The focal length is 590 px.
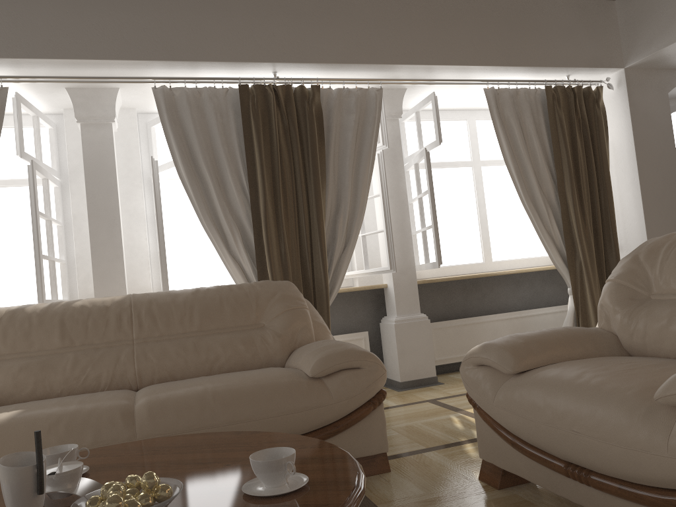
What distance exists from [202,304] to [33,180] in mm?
1500

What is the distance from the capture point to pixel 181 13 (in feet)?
11.9

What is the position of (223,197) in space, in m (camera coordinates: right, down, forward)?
(-0.74, -0.36, 3.79)

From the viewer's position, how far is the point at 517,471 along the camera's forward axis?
82.5 inches

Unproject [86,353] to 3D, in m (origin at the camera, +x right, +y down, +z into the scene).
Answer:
(-1.17, 0.47, 2.72)

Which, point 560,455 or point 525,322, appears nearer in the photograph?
point 560,455

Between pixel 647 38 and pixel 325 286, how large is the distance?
3.09 meters

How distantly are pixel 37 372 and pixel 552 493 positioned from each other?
7.20 ft

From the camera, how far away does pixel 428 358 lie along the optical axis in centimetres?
446

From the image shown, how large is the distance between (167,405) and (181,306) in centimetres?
74

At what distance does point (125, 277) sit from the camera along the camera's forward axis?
3.91 metres

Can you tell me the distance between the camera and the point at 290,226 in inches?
152

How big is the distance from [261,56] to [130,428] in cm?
249

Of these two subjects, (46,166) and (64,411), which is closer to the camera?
(64,411)

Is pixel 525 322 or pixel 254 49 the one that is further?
pixel 525 322

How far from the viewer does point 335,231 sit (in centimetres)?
400

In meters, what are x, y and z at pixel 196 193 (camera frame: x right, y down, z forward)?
(-0.90, -0.39, 3.73)

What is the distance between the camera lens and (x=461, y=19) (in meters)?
4.23

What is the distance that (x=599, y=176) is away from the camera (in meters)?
4.62

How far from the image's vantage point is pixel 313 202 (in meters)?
3.87

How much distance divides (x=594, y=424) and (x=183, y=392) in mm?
1534

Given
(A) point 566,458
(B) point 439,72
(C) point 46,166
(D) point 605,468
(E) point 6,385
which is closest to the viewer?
(D) point 605,468

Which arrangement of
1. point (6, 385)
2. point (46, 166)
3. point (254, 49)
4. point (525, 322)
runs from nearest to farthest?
point (6, 385)
point (254, 49)
point (46, 166)
point (525, 322)
